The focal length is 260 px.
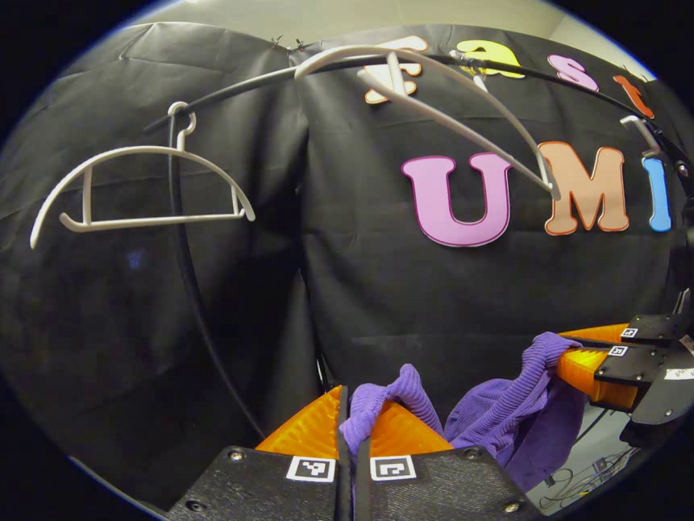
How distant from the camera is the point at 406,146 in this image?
0.64 metres

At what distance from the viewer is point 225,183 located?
0.49 metres

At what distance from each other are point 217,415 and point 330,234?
0.61m

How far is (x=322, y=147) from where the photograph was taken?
0.73m

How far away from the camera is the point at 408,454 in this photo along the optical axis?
6.7cm

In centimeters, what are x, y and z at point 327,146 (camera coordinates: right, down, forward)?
(-6.1, -39.9, 72.0)

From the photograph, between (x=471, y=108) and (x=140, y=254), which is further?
(x=471, y=108)

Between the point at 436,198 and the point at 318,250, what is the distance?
14.25 inches

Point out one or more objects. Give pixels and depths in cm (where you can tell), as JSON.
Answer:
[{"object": "black curved rail", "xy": [226, 93], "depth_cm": 22.1}, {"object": "empty white hanger", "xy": [141, 189]}, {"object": "purple ribbed knit garment", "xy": [515, 414]}]

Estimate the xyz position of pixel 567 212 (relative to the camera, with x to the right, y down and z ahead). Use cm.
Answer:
(54.2, -14.3, 45.3)

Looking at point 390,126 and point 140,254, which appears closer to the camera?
point 140,254

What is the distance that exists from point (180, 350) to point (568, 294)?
921 mm

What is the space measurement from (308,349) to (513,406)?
0.63 metres

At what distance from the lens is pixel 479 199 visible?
58.0 cm

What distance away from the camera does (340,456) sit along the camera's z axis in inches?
2.63

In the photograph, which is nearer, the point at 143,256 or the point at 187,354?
the point at 143,256

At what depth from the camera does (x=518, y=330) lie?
1.828 feet

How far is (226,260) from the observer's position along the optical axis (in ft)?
1.63
